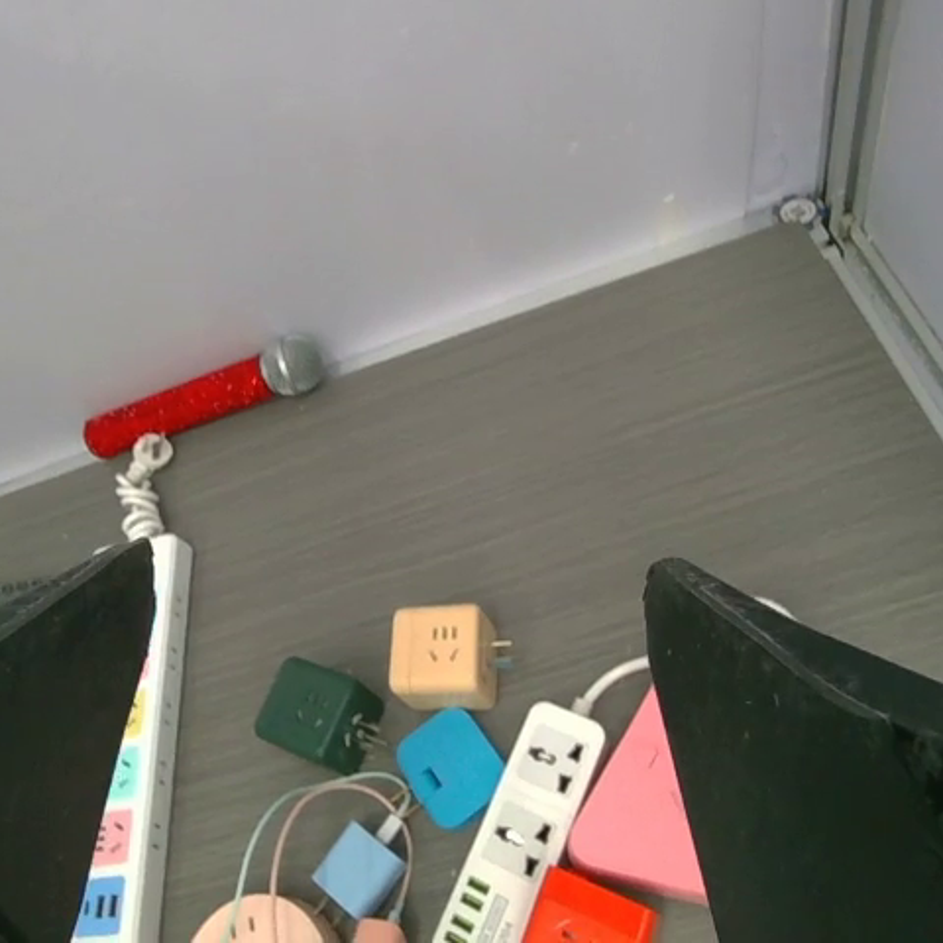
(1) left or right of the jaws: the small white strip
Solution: Right.
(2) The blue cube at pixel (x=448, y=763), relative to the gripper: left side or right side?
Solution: Right.
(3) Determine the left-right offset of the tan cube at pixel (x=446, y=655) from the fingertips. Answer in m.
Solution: 0.023 metres right.
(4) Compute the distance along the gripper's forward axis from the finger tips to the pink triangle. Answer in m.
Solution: 0.079 metres.
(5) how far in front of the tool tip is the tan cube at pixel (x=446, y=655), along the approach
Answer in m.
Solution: 0.168 metres.
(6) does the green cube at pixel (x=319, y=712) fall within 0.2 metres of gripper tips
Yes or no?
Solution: No.
